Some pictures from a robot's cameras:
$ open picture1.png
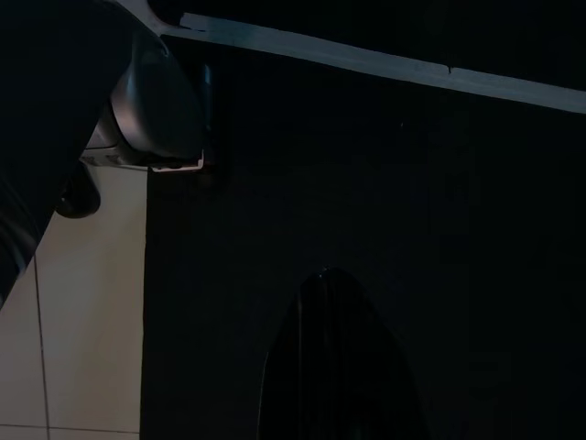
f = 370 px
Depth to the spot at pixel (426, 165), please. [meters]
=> 0.579 meters
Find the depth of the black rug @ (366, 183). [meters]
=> 0.573 meters
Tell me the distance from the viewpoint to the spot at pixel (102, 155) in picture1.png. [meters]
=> 0.264 meters
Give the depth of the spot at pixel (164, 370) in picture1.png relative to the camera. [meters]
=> 0.611 meters
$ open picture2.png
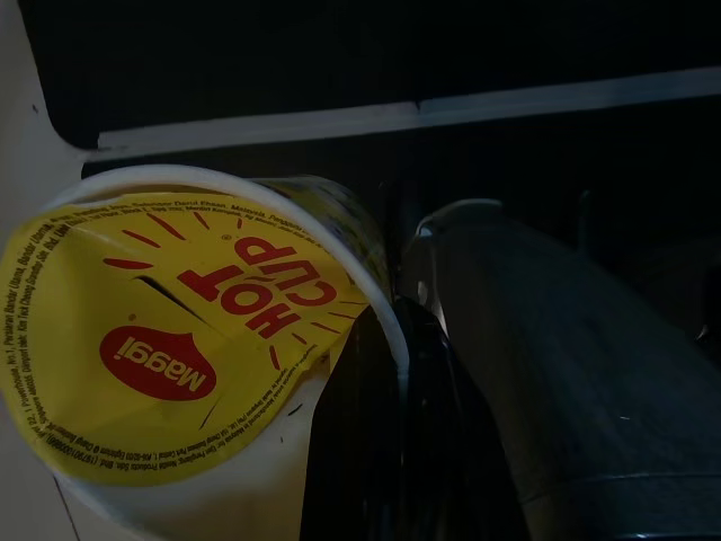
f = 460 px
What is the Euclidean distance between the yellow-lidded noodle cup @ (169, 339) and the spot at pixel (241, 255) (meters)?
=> 0.029 meters
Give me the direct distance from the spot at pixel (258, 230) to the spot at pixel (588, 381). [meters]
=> 0.092 meters
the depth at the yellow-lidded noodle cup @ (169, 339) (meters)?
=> 0.114 meters
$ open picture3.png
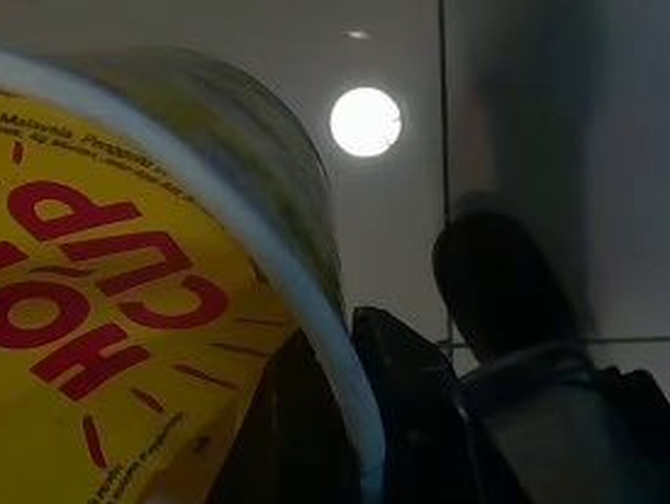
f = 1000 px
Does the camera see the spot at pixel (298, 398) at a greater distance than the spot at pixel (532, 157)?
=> no
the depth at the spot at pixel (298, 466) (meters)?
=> 0.075 meters
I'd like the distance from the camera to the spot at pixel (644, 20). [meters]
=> 0.592 meters
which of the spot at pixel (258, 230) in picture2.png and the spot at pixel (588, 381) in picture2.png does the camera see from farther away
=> the spot at pixel (588, 381) in picture2.png
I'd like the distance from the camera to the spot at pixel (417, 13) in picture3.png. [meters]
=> 0.600 meters
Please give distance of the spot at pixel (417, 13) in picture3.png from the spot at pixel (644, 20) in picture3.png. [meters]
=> 0.133 meters
